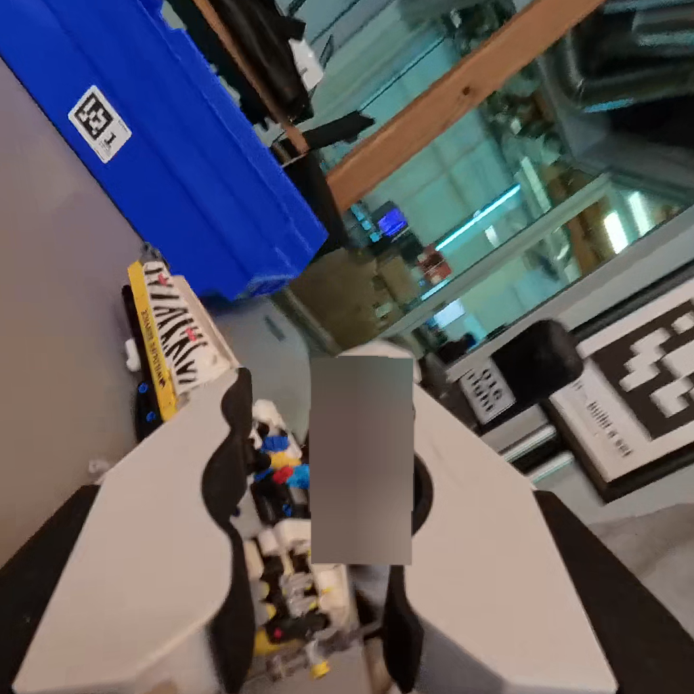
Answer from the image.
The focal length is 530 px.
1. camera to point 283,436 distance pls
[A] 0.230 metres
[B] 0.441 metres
[A] 0.230 metres
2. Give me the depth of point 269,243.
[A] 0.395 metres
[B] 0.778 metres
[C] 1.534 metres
[A] 0.395 metres
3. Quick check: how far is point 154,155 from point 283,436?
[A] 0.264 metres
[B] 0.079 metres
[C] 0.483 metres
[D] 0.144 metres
[A] 0.264 metres
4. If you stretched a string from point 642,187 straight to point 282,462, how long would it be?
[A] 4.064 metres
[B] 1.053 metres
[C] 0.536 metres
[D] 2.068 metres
[A] 4.064 metres
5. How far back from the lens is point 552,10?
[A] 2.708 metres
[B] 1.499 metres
[A] 2.708 metres
